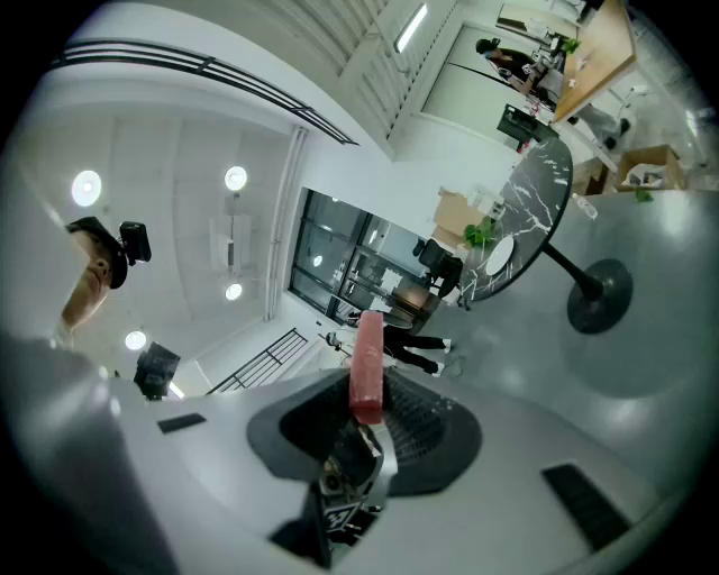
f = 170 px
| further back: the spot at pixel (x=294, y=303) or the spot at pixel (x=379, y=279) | spot at pixel (x=294, y=303) |
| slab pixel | (x=367, y=366) |
